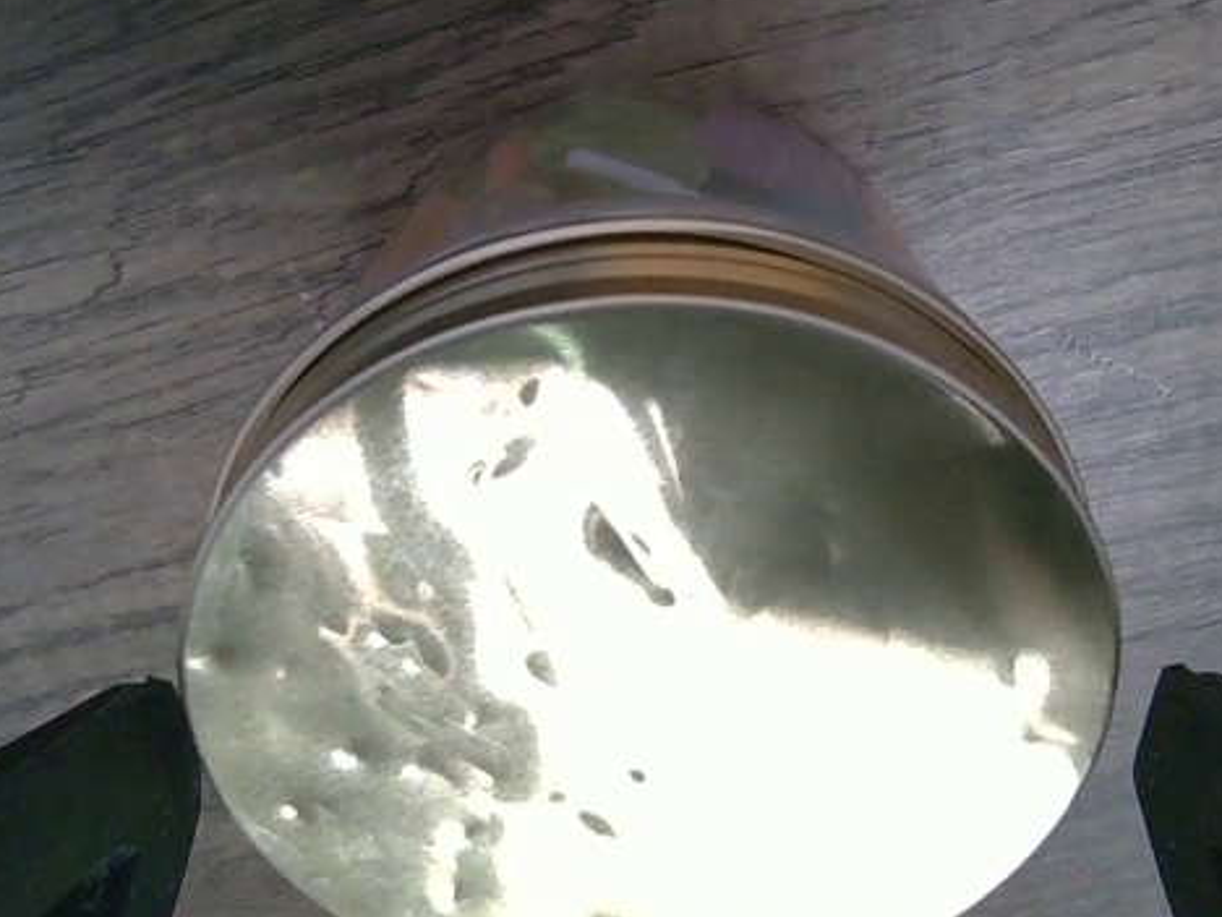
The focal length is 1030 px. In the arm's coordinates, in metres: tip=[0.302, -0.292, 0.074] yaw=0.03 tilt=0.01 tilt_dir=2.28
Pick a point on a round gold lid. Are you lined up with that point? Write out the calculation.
Round gold lid: at (643, 636)
Where the gripper would land: (670, 737)
Offset right in the image ≈ -0.001 m
Offset up in the image ≈ 0.017 m
Image right, in the arm's axes = (cos(yaw), sin(yaw)) = (cos(0.03), sin(0.03)) = (1.000, 0.030)
Image up, in the arm's axes = (-sin(yaw), cos(yaw)) = (-0.030, 1.000)
Move = offset right × image right + offset up × image up = -0.001 × (1.000, 0.030) + 0.017 × (-0.030, 1.000) = (-0.002, 0.017) m
Target = tip + move = (0.302, -0.292) + (-0.002, 0.017) = (0.300, -0.275) m
Length of the move = √((-0.002)² + 0.017²) = 0.017 m
Lined up (within 0.02 m)? 0.017 < 0.02, so yes
